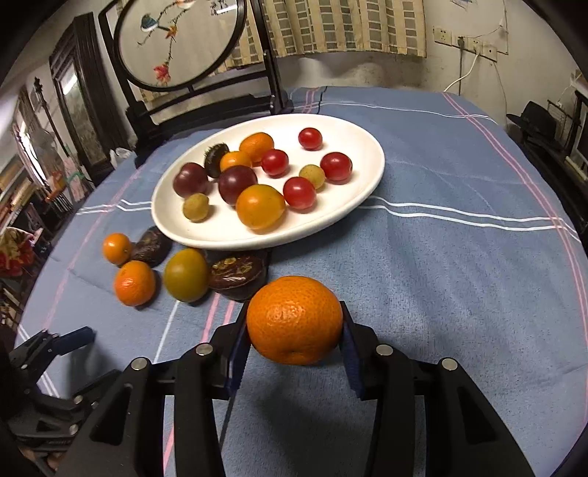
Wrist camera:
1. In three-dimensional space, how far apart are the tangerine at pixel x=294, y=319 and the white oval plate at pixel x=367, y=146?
about 0.209 m
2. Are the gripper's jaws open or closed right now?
The jaws are partly open, with an orange fruit between their tips.
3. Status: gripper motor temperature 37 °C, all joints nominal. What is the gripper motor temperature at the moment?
The gripper motor temperature is 37 °C.
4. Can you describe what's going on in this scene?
A black gripper is positioned around an orange fruit above a table covered with a blue striped cloth. Behind it, a white plate holds a mix of red, orange and green fruits, with a few more round items lying beside it. A round-framed object on a black stand and a checked curtain are visible in the background.
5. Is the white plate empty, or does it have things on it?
The white plate has a number of small round fruits on it.
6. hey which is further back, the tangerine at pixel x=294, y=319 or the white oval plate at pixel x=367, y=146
the white oval plate
